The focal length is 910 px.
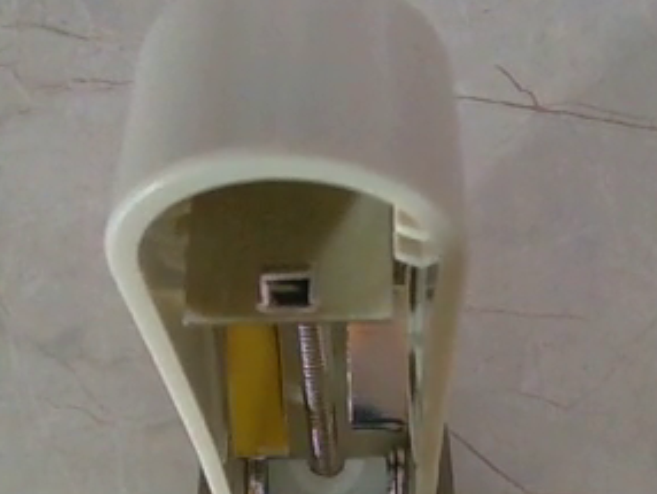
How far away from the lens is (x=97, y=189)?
4.87 inches

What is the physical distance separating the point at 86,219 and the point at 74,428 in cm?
2.8

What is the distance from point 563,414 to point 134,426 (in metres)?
0.056

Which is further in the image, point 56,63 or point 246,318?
point 56,63

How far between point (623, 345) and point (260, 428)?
0.179ft

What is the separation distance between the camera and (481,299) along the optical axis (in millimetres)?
119

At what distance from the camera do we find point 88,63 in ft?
0.417

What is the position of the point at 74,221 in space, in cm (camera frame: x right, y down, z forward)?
(-3.4, -0.3, 12.3)

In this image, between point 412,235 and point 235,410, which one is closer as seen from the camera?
point 412,235

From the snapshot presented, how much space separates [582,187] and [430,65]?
71mm

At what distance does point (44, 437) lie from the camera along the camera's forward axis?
0.387 ft

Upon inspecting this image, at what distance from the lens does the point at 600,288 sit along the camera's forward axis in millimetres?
119

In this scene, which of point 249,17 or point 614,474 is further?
point 614,474

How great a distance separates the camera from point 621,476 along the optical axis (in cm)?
11.4

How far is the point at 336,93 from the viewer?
0.166 ft

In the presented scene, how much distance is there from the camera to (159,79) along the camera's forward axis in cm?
5.3

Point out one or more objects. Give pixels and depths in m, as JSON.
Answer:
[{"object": "small cream stapler", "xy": [283, 134], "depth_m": 0.049}]

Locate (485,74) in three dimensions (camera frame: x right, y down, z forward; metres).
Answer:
(0.021, -0.023, 0.125)
